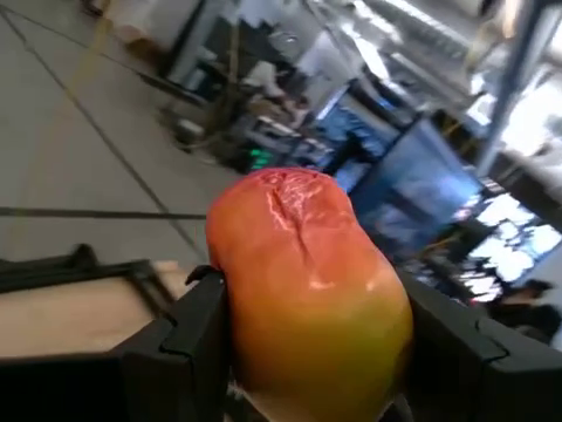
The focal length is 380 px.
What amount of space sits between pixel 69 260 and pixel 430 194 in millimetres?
1075

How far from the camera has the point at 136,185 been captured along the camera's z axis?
10.225 feet

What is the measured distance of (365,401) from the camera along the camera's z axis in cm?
7.8

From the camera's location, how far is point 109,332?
2.212 feet

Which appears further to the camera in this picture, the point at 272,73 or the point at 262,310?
the point at 272,73

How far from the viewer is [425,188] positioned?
1.239 metres

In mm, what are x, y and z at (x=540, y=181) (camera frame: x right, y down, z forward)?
(2834, -325, 4156)

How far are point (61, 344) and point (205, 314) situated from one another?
648 millimetres

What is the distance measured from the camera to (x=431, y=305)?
0.080m

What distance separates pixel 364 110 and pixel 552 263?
2738 mm

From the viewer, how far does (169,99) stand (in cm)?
532.3

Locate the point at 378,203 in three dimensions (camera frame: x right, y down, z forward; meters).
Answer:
(0.294, -0.023, 1.147)

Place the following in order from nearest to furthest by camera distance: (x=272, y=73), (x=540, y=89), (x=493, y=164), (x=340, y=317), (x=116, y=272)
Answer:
(x=340, y=317) < (x=116, y=272) < (x=540, y=89) < (x=493, y=164) < (x=272, y=73)

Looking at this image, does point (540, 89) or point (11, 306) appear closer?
point (11, 306)

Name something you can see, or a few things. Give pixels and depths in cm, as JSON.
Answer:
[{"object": "fruit", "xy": [306, 292], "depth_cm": 7.9}]

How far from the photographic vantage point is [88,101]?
3.747m

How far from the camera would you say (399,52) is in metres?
4.638

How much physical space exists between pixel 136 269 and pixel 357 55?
4.756 meters
